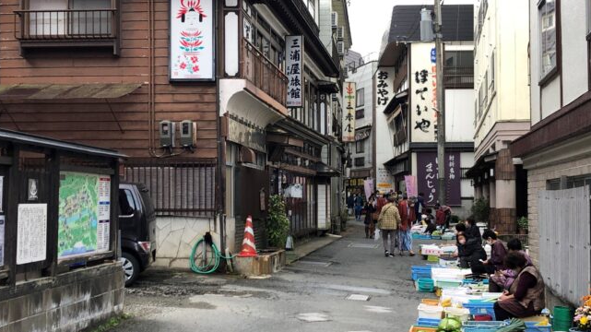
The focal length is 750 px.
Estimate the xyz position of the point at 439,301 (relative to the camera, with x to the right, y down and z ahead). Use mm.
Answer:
(2198, 2066, 11517)

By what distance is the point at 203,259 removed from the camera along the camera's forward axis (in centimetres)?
1731

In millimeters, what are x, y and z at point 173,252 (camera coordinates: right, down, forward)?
(-2832, 2006, 17480)

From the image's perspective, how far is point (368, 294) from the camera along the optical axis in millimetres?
15129

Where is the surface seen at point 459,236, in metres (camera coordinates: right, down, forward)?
(3.58, 1.54, 16.45)

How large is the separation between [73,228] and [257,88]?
10.2 m

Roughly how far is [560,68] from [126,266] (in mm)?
8854

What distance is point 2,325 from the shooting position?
774cm

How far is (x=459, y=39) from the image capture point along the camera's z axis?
47.8 metres

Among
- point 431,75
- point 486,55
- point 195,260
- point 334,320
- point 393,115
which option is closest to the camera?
point 334,320

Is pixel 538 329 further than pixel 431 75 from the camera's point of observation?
No

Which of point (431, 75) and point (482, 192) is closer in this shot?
point (482, 192)

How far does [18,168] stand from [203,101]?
960 centimetres

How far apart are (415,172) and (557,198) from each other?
1431 inches

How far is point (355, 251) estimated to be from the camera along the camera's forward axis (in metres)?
25.6

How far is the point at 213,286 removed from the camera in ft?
50.0

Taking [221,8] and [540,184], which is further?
[221,8]

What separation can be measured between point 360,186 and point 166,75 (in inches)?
2240

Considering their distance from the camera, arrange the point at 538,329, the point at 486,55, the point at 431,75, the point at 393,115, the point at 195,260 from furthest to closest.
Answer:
the point at 393,115
the point at 431,75
the point at 486,55
the point at 195,260
the point at 538,329

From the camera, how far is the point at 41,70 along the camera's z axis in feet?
58.9

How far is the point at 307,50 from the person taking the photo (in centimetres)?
2850

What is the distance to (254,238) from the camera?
18329mm

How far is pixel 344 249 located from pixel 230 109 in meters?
9.99
